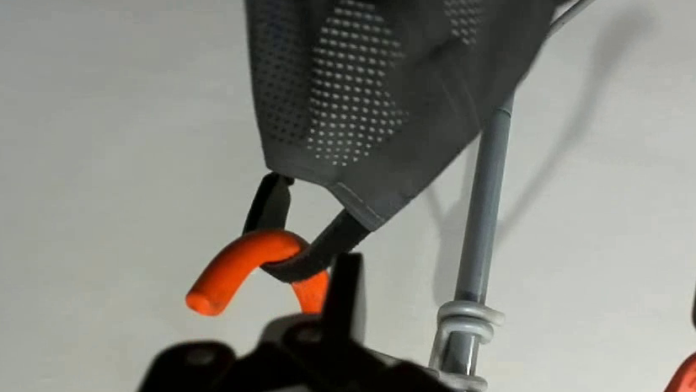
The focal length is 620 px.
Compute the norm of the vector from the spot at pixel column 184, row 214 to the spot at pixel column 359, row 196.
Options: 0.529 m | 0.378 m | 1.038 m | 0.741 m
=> 0.529 m
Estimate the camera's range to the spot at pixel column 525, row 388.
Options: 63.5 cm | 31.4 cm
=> 63.5 cm
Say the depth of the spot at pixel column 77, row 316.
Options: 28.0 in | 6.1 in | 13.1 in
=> 28.0 in
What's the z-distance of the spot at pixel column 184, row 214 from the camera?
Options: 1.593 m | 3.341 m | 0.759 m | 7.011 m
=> 0.759 m
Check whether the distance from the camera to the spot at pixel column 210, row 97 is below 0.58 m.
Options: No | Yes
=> No
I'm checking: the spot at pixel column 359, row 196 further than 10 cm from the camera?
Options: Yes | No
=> Yes
